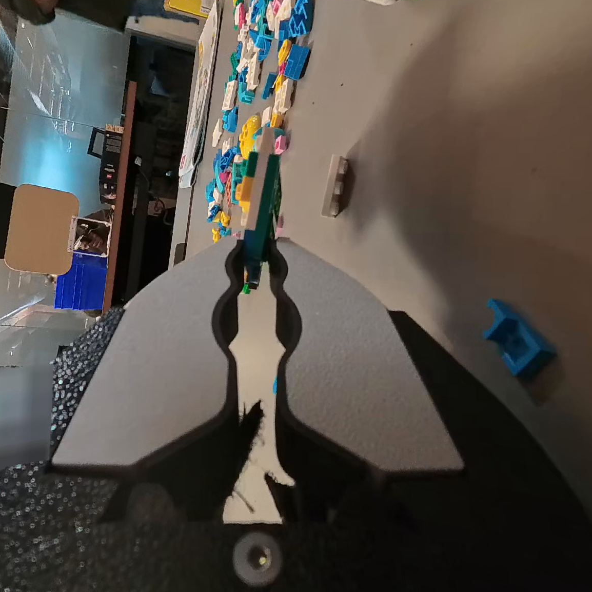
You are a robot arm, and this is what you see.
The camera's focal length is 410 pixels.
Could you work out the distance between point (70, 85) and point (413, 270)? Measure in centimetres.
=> The distance is about 429.1 centimetres.
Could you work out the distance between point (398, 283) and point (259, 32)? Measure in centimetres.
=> The distance is about 23.7 centimetres.
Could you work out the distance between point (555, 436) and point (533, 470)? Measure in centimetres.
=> The distance is about 1.9 centimetres.
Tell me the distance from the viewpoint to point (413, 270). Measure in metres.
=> Looks like 0.123 metres.
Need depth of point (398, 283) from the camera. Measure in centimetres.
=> Estimated at 12.9 centimetres.
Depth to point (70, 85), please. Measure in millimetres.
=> 3392 millimetres, roughly.
